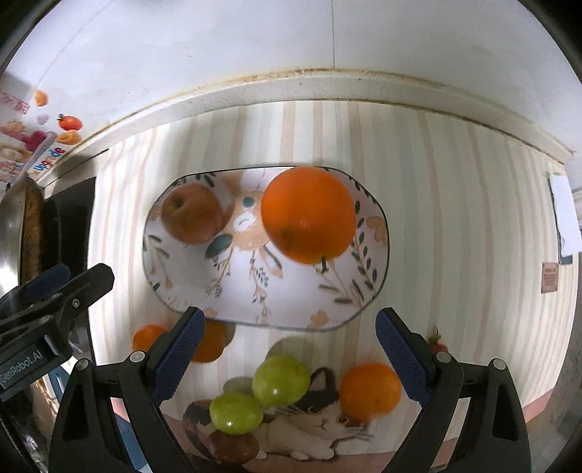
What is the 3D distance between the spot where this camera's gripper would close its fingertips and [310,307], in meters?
0.10

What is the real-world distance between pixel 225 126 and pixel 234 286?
8.30 inches

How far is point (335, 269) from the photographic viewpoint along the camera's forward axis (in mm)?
222

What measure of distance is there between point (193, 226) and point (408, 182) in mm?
235

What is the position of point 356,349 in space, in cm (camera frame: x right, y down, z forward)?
(7.4, 11.1, 21.9)

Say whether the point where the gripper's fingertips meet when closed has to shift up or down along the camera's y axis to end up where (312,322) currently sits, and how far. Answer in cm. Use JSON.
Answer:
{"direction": "down", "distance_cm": 3.5}

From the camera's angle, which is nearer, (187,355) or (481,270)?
(187,355)

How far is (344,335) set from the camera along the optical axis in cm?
22.3

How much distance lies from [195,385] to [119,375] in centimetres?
25.0

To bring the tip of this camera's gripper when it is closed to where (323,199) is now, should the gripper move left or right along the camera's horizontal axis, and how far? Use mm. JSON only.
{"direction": "right", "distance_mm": 24}

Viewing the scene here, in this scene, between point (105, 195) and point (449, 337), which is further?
point (105, 195)

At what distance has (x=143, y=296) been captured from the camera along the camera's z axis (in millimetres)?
268

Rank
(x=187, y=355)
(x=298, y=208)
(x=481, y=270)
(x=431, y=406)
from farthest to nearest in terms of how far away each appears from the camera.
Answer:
(x=481, y=270), (x=298, y=208), (x=187, y=355), (x=431, y=406)

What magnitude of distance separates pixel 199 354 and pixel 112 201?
0.986 ft

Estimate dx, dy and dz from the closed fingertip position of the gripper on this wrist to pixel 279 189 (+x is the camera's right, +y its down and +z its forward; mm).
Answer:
(-8, -81, 39)

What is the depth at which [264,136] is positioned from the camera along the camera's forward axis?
0.26 metres

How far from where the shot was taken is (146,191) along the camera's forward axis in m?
0.28

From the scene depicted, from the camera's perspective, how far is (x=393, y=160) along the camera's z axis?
0.23 m

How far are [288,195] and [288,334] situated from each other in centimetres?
15.0

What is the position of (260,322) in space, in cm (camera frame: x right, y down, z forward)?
(-2.7, 7.3, 21.2)

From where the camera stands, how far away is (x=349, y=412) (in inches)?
7.09

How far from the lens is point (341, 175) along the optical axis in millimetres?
208

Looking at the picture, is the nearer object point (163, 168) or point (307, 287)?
point (307, 287)

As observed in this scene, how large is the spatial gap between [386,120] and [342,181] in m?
0.12

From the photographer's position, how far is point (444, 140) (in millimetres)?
218

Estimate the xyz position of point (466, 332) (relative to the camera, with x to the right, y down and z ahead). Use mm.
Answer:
(219, 104, 197)

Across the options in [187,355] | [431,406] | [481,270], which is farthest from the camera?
[481,270]
